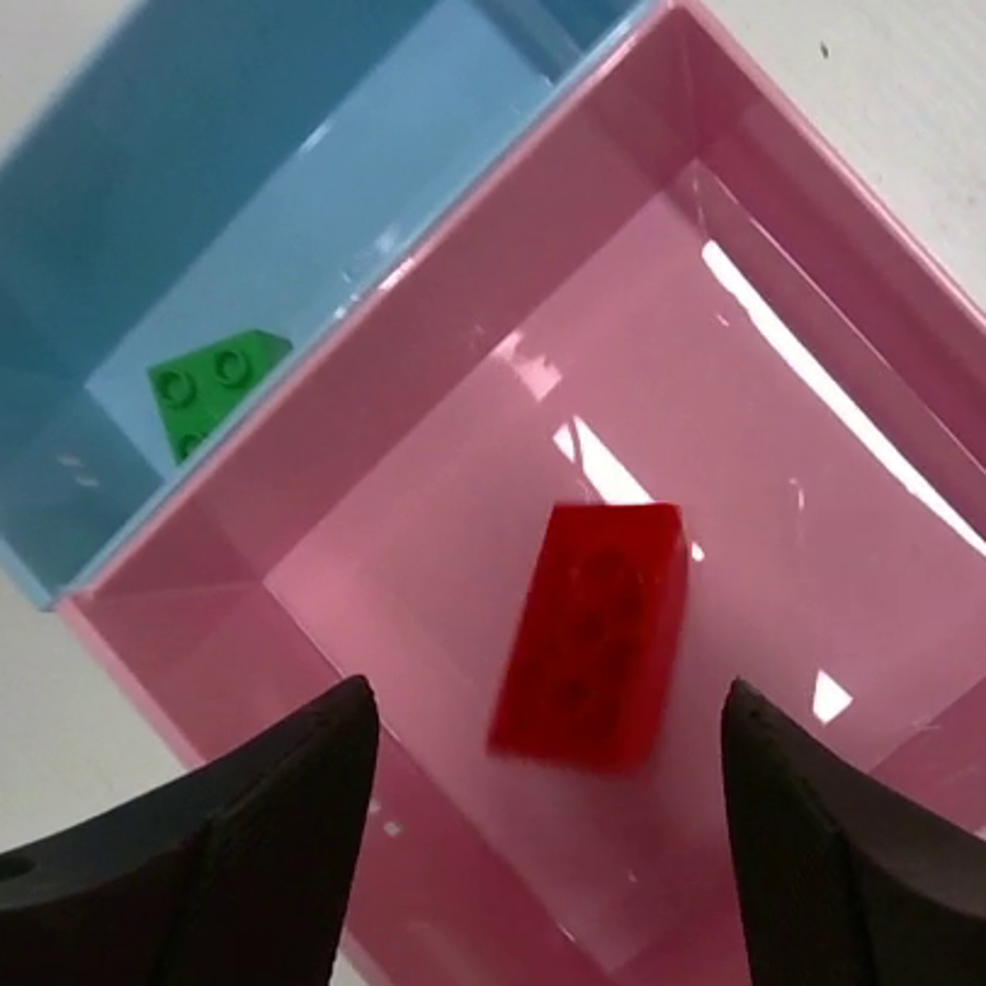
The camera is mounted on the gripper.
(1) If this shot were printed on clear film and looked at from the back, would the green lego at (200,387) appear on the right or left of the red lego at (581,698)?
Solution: right
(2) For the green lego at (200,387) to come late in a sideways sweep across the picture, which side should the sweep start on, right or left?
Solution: right
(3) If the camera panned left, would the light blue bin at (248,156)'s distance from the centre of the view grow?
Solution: no
